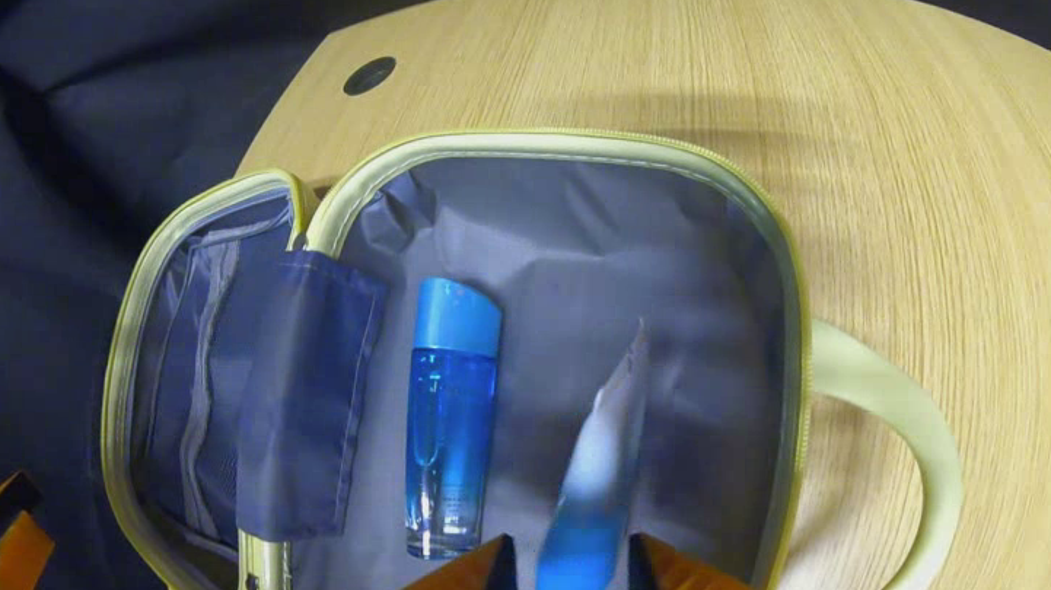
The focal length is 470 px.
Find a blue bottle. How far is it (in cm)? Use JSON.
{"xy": [449, 418], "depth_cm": 20.7}
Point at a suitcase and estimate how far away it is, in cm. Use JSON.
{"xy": [559, 142], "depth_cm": 17.9}
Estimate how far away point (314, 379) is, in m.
0.201
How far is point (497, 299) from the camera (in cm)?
23.7
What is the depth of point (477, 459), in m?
0.211
